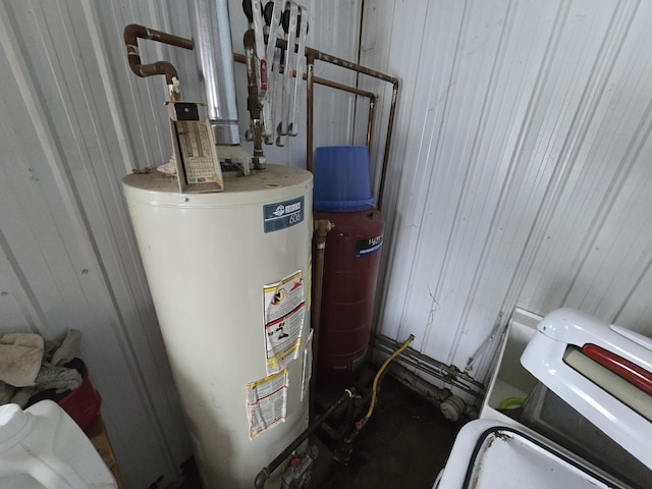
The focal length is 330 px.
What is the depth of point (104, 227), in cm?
103.1
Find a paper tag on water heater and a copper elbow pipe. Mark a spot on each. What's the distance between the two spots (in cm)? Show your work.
Paper tag on water heater: pixel (282, 214), depth ≈ 84.1 cm
Copper elbow pipe: pixel (157, 65), depth ≈ 81.8 cm
Offset across the image ≈ 47.8 cm
Depth offset = 84.1 − 81.8 = 2.3 cm
Straight-line distance = √(offset across the image² + depth offset²) = √(47.8² + 2.3²) = 47.9 cm
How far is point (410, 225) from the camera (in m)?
1.775
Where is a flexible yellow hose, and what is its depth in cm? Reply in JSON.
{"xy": [380, 373], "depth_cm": 171.6}
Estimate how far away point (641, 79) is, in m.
1.104
